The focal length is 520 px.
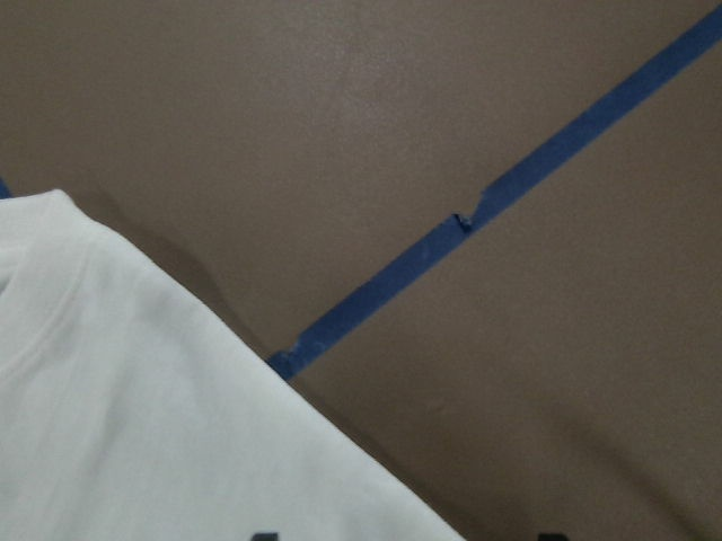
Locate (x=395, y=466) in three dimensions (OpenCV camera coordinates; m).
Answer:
(0.010, 0.062, 0.163)

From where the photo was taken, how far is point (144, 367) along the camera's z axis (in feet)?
0.572

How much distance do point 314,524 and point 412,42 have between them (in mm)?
168

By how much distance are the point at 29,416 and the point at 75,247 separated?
2.35 inches

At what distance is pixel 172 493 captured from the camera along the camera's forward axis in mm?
167

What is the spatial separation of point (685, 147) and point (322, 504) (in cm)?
16.6

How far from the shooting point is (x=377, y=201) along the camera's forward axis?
18.1 centimetres

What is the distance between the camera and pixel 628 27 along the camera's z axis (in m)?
0.184

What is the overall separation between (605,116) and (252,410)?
0.506ft

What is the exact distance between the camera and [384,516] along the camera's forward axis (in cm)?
15.6

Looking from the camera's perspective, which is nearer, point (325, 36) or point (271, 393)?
point (271, 393)

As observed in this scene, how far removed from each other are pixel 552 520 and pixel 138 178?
0.593 ft

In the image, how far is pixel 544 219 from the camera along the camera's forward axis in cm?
17.4

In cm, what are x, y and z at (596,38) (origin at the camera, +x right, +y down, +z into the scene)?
(8.3, -8.2, 18.5)

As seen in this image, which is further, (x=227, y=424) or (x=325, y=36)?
(x=325, y=36)

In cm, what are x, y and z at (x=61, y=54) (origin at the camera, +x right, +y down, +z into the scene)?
(-12.0, -8.6, 20.7)

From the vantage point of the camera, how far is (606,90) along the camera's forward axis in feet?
0.592

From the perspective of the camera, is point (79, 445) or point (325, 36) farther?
point (325, 36)

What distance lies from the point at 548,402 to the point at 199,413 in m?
0.112

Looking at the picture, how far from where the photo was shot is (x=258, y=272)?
181mm

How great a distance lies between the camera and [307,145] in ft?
0.617
